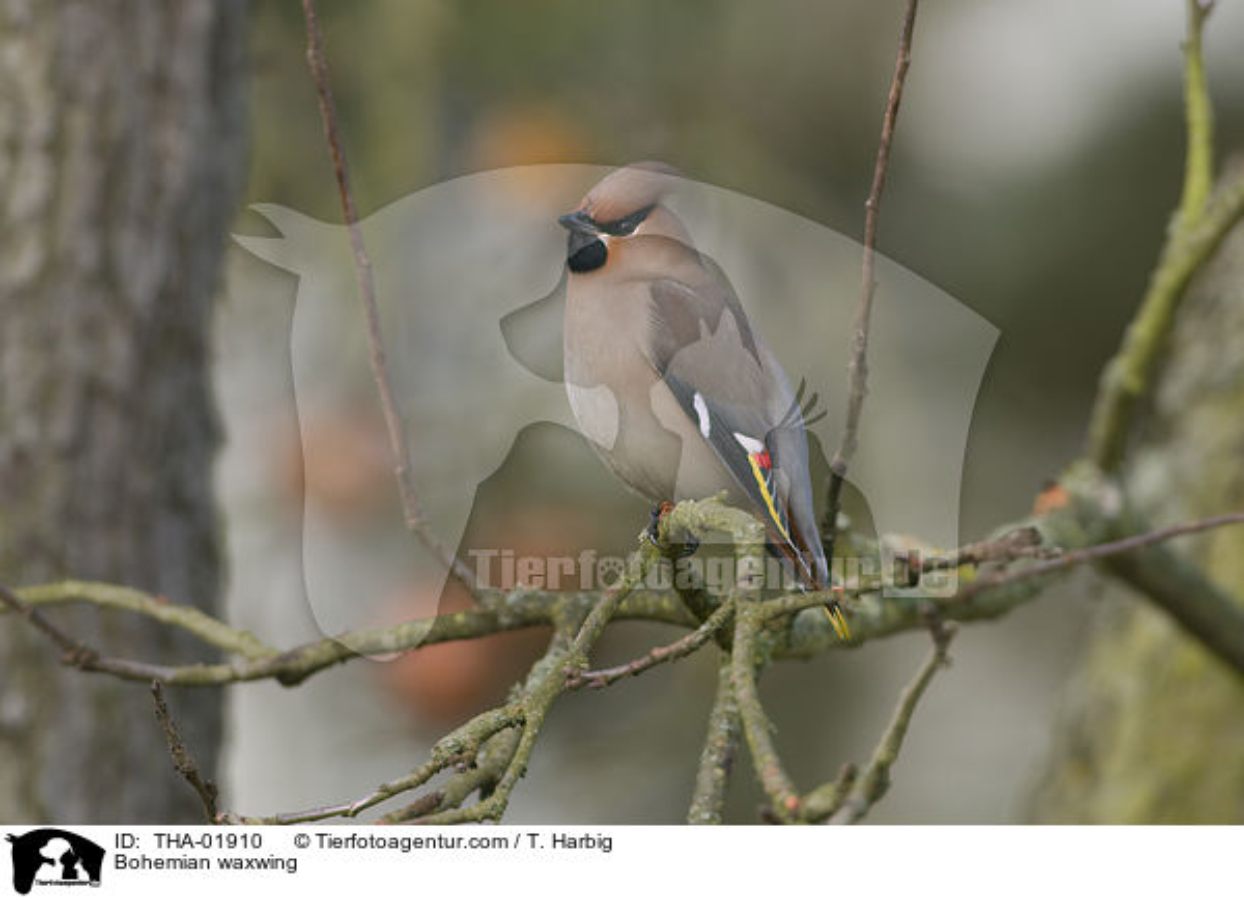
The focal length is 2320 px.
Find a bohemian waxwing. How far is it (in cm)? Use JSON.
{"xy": [681, 372], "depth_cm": 86.3}
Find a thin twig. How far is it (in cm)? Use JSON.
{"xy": [892, 737], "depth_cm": 78.5}
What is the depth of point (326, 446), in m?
0.982
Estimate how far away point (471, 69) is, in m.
1.111
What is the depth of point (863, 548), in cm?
93.8
